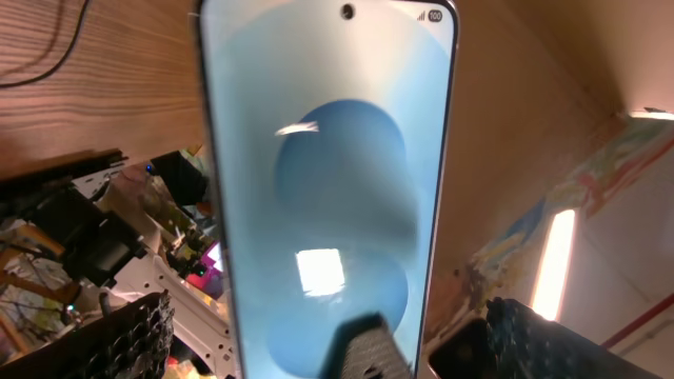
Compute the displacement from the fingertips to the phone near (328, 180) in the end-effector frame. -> 0.2 cm to the left; 3.4 cm up; 1.4 cm forward
